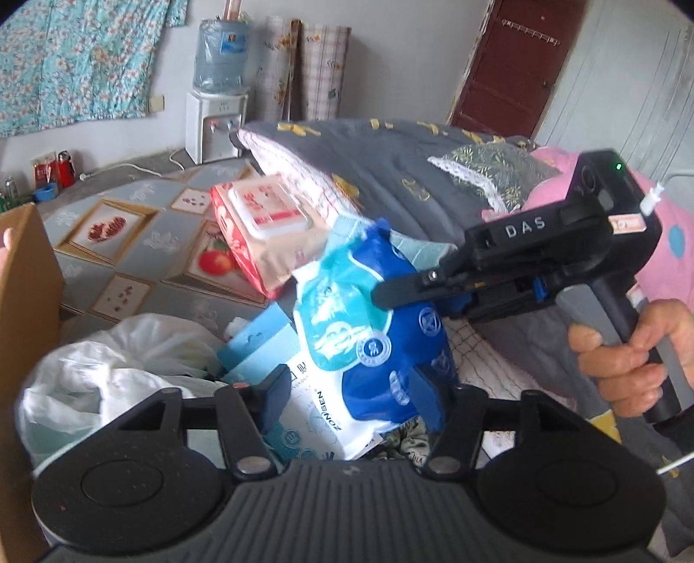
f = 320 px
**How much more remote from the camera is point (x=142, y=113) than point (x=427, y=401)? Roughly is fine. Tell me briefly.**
About 1125 millimetres.

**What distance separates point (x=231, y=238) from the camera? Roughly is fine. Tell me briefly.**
I'd say 354 millimetres.

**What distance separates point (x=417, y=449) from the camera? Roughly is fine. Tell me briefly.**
It's about 233 millimetres away.

